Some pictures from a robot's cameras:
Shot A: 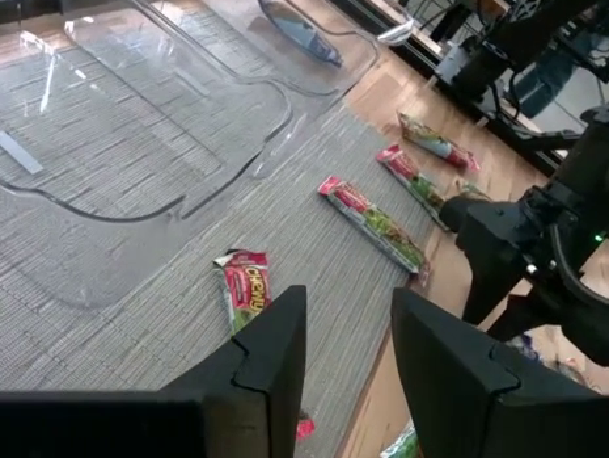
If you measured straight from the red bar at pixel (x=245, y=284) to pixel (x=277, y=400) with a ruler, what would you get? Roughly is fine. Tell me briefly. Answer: 24 cm
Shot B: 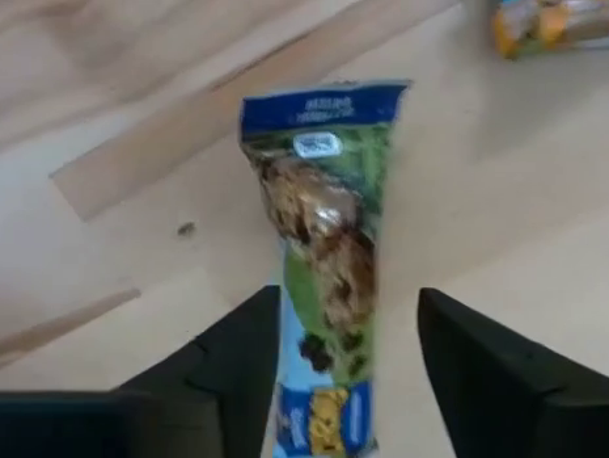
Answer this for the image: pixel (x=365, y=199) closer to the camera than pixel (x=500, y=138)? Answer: yes
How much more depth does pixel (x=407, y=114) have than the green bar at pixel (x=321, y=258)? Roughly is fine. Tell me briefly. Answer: By about 2 cm.
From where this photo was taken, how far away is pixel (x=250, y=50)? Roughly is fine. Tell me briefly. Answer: Somewhere near 11 cm.
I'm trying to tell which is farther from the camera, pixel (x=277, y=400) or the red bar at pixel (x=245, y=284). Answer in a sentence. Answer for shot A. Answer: The red bar at pixel (x=245, y=284) is deeper.
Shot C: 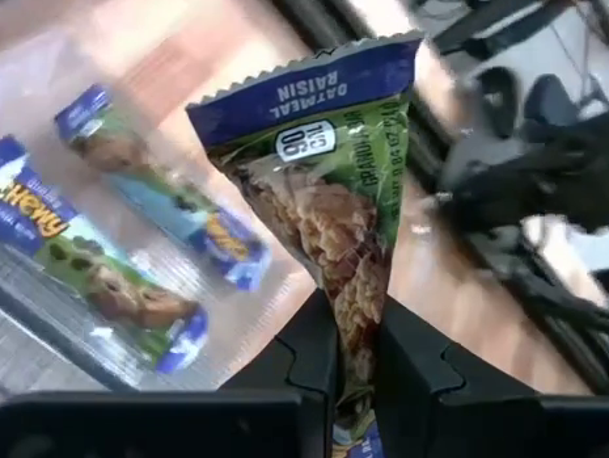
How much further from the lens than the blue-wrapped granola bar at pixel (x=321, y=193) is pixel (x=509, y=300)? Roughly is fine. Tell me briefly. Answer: By about 37 cm.
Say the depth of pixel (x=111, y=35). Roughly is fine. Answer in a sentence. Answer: Its depth is about 25 cm.
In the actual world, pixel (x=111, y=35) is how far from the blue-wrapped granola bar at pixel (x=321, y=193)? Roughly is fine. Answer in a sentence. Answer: It comes to 23 cm.
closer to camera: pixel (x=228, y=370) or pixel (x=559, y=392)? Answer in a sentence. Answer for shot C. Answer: The nearer one is pixel (x=228, y=370).
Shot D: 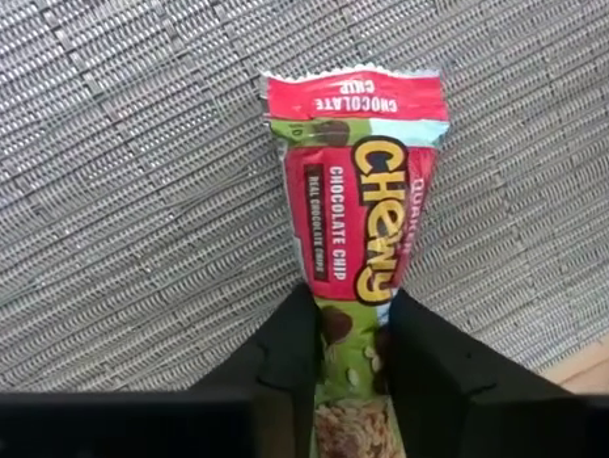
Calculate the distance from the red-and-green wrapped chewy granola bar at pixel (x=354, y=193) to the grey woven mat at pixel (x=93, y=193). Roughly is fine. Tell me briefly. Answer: 5 cm or so.
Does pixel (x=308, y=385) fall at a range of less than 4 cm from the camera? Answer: no
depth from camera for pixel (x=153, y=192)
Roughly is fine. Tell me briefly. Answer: Close to 9 cm.
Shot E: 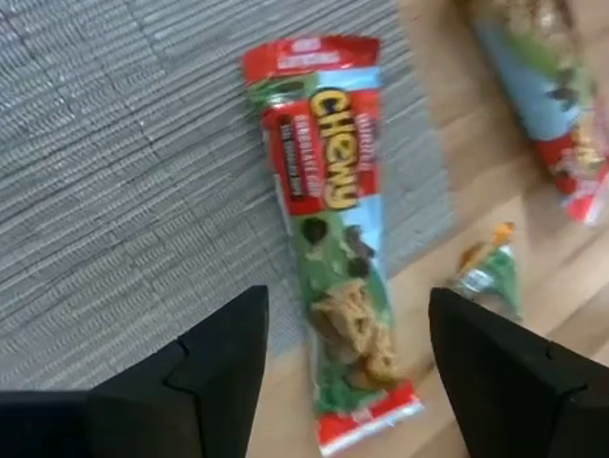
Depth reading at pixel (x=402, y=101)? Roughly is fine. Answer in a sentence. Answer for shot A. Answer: It's 61 cm away.
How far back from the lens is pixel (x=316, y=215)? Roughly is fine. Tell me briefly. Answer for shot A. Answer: 39 cm or so.
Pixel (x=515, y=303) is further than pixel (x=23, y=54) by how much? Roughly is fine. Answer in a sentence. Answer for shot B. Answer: Depth difference is 4 cm.
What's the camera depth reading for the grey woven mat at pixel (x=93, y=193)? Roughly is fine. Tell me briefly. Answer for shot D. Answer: 8 cm from the camera.
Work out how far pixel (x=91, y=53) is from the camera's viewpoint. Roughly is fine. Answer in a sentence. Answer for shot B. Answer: It's roughly 11 cm from the lens.
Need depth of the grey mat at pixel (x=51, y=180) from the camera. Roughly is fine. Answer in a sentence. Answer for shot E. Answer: It's about 10 cm away.
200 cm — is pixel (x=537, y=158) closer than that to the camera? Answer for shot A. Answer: yes
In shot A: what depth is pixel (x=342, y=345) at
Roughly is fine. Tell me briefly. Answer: Around 32 cm.
